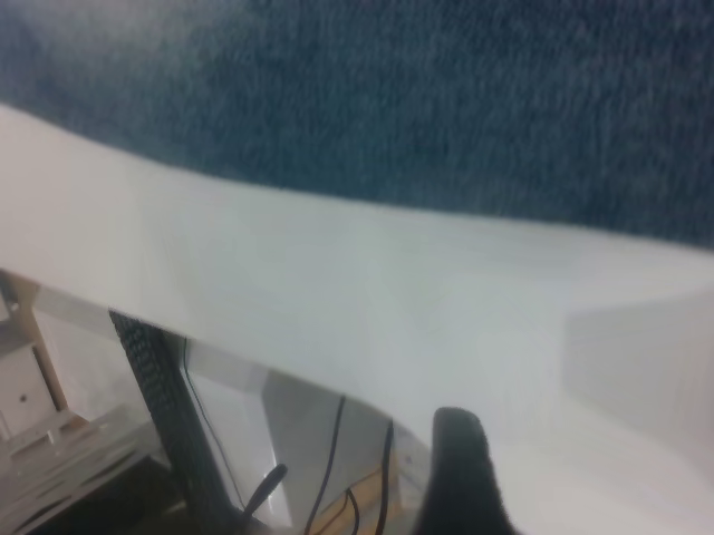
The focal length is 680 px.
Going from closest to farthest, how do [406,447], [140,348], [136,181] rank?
[136,181] < [406,447] < [140,348]

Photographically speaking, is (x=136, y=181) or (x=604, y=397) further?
(x=136, y=181)

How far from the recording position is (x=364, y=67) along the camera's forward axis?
15.5cm

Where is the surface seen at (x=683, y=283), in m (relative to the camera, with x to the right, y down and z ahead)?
(0.065, 0.002, 0.134)

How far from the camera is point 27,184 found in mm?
308

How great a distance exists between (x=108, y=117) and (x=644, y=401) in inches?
7.00

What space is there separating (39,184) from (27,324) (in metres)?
2.95

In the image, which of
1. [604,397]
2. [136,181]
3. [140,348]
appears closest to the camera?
[604,397]

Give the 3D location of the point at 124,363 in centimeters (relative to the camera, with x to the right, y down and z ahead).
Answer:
(-39.2, 15.6, 117.9)

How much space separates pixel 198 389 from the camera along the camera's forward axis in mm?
1031

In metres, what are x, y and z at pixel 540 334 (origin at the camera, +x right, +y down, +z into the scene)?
(0.044, 0.014, 0.159)

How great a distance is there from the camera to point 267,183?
7.53 inches

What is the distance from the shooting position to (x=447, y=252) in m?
0.17

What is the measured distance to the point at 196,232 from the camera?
23.0 cm

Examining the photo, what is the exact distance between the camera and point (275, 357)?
0.741 feet

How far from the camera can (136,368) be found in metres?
1.09

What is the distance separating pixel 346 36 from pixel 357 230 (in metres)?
0.05

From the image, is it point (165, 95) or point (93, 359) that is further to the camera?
point (93, 359)

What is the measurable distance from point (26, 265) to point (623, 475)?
0.987 feet

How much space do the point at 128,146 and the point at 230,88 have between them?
6.0 cm

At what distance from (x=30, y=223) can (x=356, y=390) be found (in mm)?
201

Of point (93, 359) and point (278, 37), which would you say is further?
point (93, 359)

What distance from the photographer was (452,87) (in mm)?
144
